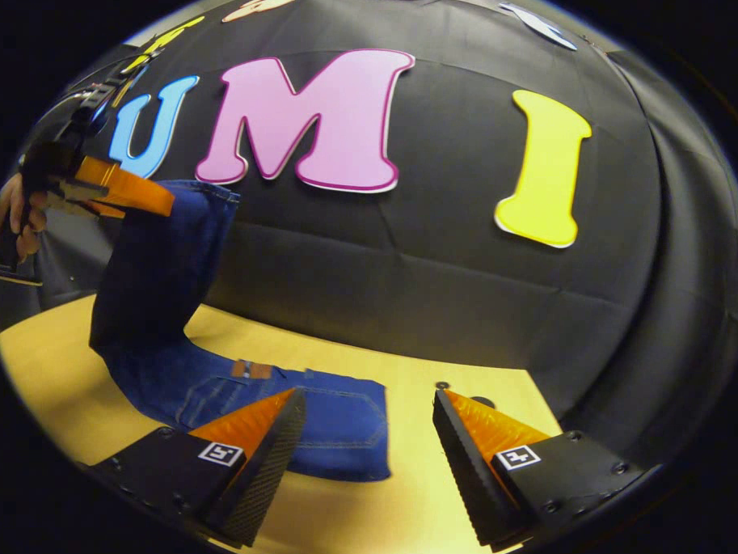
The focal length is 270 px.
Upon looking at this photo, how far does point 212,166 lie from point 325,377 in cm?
47.9

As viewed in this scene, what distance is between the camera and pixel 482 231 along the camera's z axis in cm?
36.6

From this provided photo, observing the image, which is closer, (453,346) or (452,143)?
(452,143)

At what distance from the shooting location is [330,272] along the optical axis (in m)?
0.443

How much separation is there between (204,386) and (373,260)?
1.160ft

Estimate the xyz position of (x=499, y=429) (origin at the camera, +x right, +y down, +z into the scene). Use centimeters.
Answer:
(5.9, 7.7, 8.5)

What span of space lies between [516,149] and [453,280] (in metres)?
0.266

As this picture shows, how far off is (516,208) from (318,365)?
452mm

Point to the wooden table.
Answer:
[406,501]

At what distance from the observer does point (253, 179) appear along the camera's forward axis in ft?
1.286

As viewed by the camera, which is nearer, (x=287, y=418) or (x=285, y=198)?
(x=287, y=418)

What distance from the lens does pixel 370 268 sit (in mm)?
427

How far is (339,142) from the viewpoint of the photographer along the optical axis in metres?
0.346

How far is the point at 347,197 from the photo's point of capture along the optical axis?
38.3cm

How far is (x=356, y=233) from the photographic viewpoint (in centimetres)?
40.5

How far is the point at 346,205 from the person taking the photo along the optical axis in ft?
1.273

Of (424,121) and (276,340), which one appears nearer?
(424,121)

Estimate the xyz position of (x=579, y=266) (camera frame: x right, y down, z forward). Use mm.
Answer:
(369, -23, 343)

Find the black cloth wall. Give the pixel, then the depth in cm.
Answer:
(430, 275), 41.3 cm
